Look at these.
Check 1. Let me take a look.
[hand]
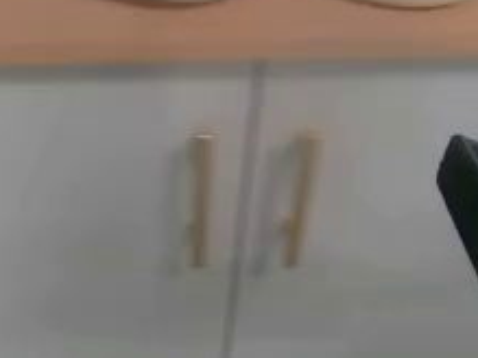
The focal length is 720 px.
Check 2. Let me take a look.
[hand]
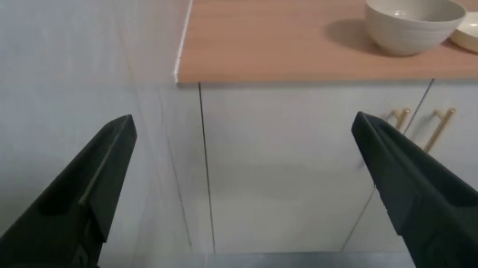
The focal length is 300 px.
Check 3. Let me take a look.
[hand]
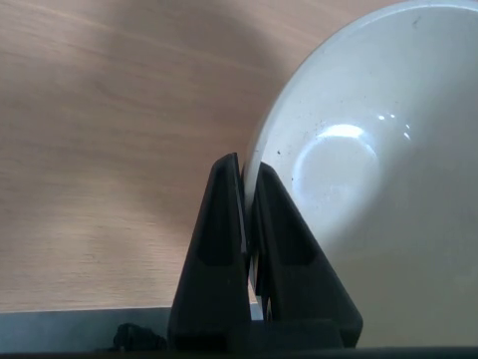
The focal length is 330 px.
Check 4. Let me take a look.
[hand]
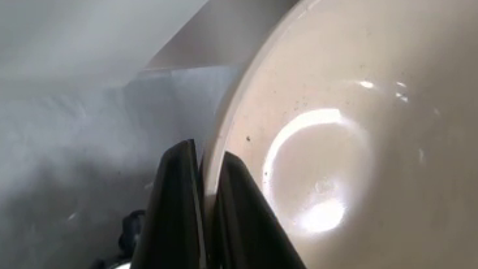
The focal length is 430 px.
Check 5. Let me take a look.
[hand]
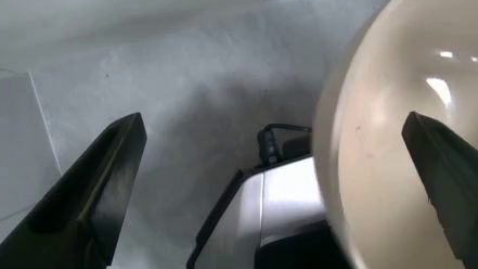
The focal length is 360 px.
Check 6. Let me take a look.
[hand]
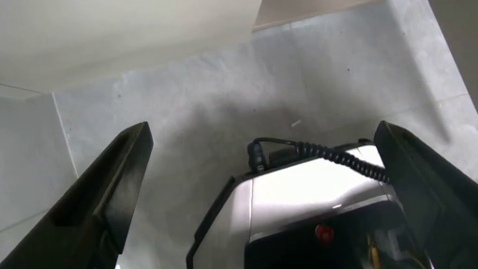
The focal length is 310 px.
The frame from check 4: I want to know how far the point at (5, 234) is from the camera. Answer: ~599 millimeters.
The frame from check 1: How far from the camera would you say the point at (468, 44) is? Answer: ~449 millimeters.
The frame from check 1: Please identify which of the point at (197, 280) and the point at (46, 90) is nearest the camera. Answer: The point at (46, 90).
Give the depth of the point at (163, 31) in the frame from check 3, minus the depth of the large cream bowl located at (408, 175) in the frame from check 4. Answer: -34 millimeters.
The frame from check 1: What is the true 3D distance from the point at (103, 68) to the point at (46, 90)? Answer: ~40 millimeters.
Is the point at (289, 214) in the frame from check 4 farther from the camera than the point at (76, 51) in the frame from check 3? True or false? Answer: True.
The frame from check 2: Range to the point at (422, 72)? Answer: ~439 millimeters.
